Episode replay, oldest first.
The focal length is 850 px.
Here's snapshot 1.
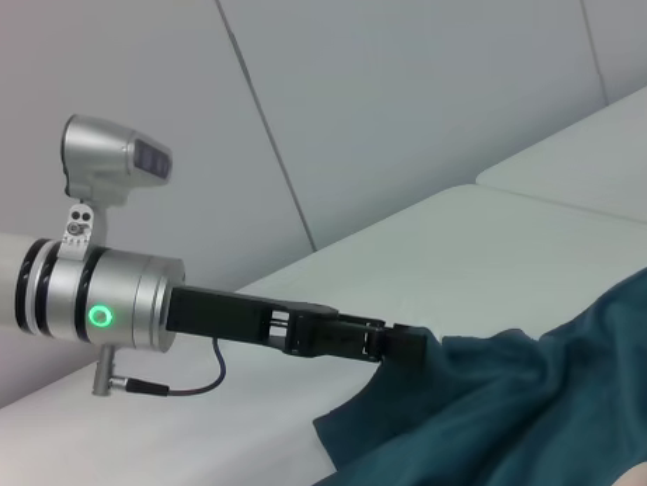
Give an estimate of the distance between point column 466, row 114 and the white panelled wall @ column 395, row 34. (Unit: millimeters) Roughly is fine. Just about 125 mm.
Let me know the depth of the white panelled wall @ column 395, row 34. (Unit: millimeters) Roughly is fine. Approximately 883 mm.
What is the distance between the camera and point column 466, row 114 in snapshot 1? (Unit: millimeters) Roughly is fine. About 937 mm from the camera.
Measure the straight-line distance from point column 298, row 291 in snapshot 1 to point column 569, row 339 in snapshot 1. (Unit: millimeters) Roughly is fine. My estimate is 348 mm.
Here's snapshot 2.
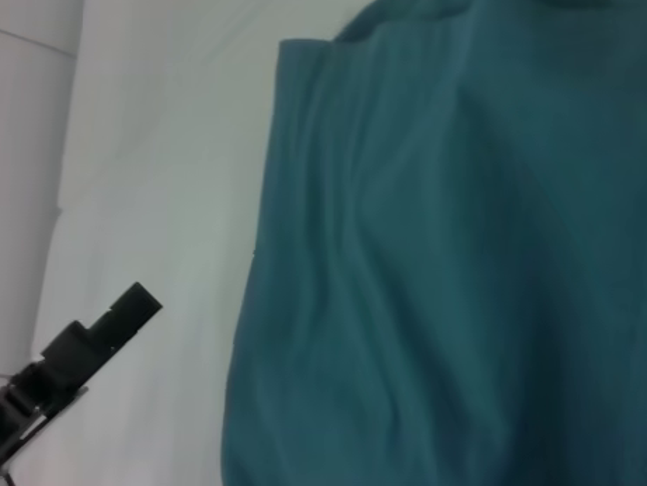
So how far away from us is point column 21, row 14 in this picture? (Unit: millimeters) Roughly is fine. It's roughly 1014 mm from the lens.
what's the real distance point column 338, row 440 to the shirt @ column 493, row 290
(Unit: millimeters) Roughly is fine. Somewhere around 88 mm.
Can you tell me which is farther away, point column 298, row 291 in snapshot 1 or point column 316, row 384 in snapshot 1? The more distant is point column 298, row 291 in snapshot 1.
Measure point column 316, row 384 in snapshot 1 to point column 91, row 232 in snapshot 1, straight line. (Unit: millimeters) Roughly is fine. Approximately 219 mm.
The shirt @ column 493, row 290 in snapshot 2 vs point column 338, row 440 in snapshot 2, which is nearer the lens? It's the shirt @ column 493, row 290 in snapshot 2.
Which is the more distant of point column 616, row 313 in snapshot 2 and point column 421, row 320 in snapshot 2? Probably point column 421, row 320 in snapshot 2.
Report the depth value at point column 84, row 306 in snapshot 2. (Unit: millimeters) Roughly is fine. About 773 mm from the camera.
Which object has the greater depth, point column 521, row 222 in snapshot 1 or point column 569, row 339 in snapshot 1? point column 521, row 222 in snapshot 1
